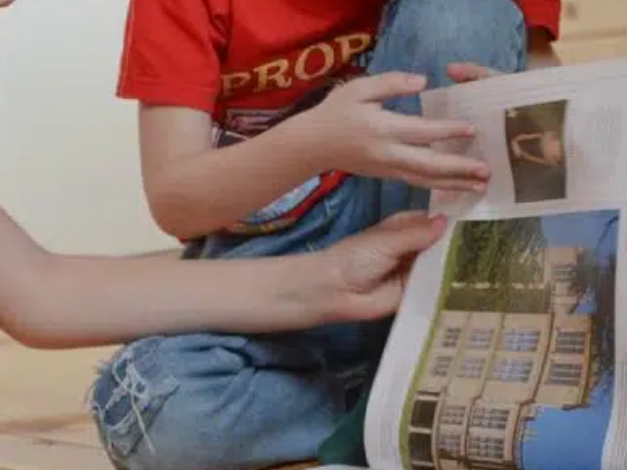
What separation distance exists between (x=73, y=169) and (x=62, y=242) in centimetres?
12

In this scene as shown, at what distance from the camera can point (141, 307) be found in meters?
1.36

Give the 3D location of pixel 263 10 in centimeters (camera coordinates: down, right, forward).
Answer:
(-17, -4, 140)

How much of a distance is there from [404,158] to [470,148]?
0.15ft

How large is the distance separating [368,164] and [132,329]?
25 centimetres

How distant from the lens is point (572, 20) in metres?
2.45

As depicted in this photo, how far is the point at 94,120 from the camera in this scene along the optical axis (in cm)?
297

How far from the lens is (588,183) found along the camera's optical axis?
1130 mm

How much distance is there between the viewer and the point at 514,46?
54.8 inches

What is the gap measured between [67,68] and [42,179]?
182 millimetres

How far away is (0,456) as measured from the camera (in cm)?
157

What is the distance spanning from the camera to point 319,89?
1.45 m

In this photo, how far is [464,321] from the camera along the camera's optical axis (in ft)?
4.00

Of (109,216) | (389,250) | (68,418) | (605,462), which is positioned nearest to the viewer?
(605,462)

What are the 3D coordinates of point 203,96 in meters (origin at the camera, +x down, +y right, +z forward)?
(-0.10, -0.08, 1.37)

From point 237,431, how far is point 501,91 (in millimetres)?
342

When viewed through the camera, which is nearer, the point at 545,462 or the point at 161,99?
the point at 545,462

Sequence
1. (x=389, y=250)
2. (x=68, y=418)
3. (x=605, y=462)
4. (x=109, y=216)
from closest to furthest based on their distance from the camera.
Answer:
(x=605, y=462) < (x=389, y=250) < (x=68, y=418) < (x=109, y=216)

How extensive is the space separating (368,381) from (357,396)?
1.3 inches

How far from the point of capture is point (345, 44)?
4.72 ft

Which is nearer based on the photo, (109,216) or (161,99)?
(161,99)

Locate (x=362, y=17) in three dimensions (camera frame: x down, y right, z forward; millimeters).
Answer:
(-172, 38, 1449)

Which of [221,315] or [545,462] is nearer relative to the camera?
[545,462]
